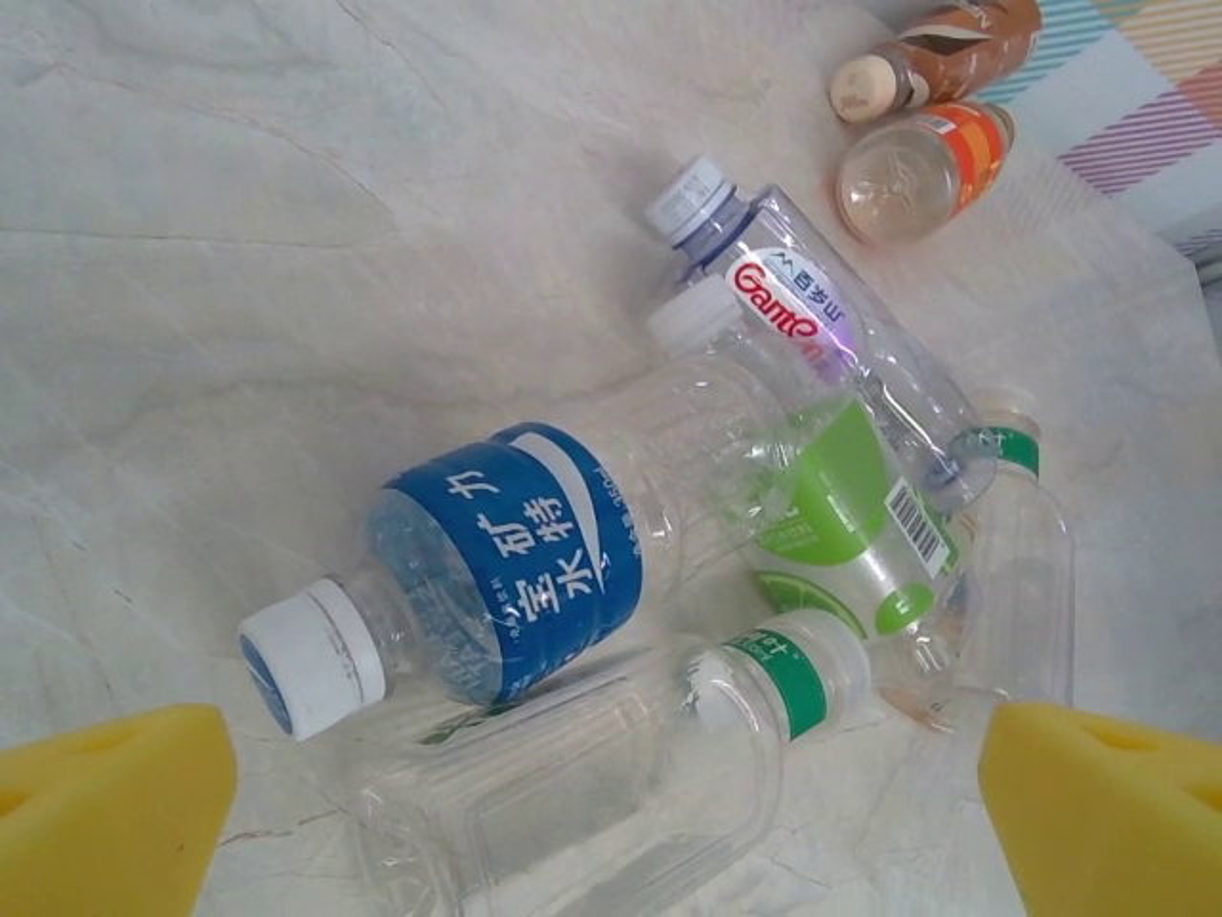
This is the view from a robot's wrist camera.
the blue-labelled bottle seen at (x=524, y=543) aperture needed: 58 mm
closer: the brown bottle seen at (x=965, y=42) or the blue-labelled bottle seen at (x=524, y=543): The blue-labelled bottle
real distance the brown bottle seen at (x=965, y=42) to the blue-labelled bottle seen at (x=524, y=543): 424 mm
